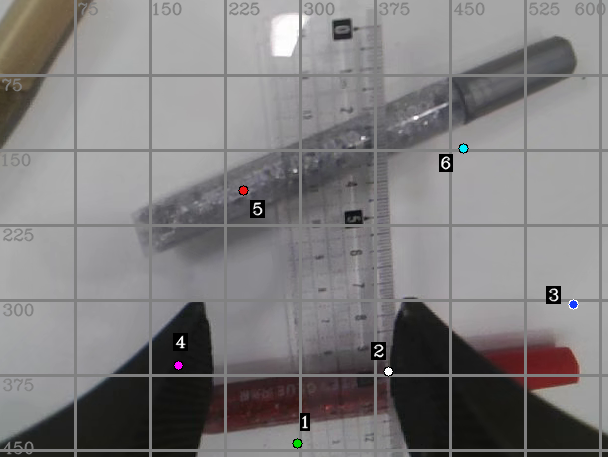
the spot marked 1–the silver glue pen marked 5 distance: 9 cm
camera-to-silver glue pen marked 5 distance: 13 cm
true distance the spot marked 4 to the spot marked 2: 8 cm
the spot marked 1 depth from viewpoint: 17 cm
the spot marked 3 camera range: 16 cm
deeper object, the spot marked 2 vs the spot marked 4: the spot marked 2
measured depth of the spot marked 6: 15 cm
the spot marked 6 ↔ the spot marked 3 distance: 6 cm
